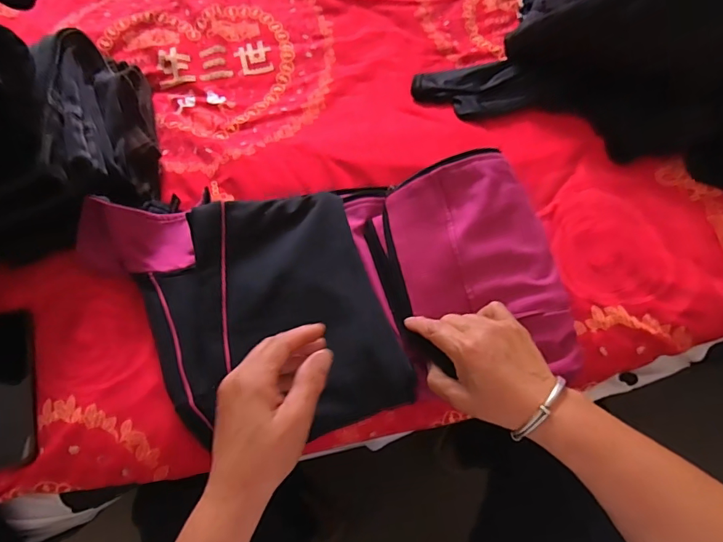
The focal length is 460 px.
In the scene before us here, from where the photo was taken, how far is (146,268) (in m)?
0.463

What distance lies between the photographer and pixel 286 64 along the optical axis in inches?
27.42

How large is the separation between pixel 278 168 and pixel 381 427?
32.1 centimetres

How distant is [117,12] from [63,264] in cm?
47.5

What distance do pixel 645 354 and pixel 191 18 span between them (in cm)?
77.2

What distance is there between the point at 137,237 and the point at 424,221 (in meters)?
0.295

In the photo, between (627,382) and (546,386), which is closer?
(546,386)

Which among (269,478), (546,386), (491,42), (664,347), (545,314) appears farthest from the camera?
(491,42)

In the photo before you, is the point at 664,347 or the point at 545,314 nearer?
the point at 545,314

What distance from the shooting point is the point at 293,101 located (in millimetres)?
655

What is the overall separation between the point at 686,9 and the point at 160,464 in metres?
0.724

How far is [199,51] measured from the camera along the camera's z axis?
0.701 meters

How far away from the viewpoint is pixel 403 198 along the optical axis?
0.492 metres

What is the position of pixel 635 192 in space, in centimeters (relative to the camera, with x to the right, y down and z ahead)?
(31.6, -8.8, 55.6)

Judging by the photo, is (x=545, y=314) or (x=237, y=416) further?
(x=545, y=314)

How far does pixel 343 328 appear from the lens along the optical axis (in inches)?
16.78

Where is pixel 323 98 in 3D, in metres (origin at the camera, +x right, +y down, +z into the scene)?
(-0.055, -0.237, 0.657)

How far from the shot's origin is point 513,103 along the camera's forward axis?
0.603 metres

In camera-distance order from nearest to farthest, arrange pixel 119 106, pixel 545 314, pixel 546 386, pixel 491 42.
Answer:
1. pixel 546 386
2. pixel 545 314
3. pixel 119 106
4. pixel 491 42

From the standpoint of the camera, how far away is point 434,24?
74.7cm

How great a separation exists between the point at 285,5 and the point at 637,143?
1.790 ft

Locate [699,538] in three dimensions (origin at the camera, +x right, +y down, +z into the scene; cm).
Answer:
(21.8, 17.4, 29.4)

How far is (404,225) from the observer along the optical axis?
0.480m
